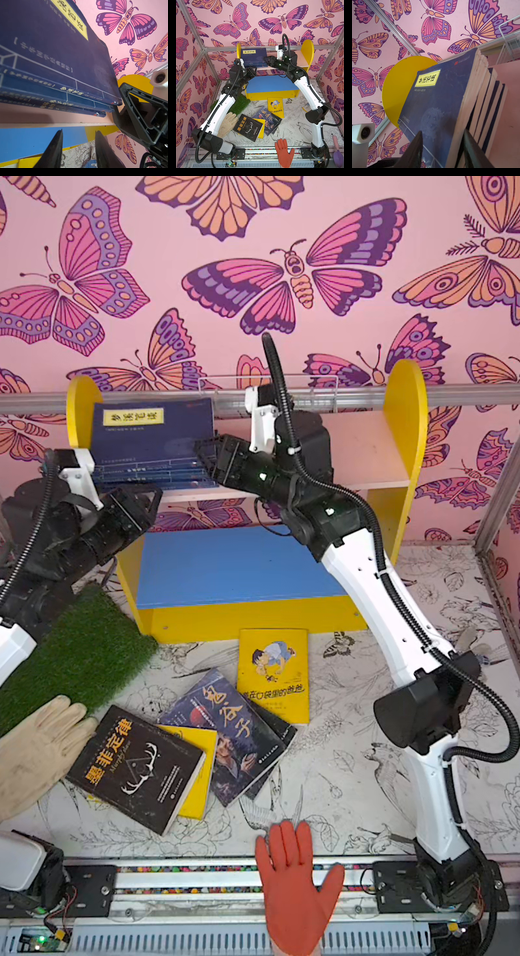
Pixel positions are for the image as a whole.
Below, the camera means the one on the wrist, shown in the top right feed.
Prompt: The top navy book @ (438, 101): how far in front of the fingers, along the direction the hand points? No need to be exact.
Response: It's 4 centimeters.

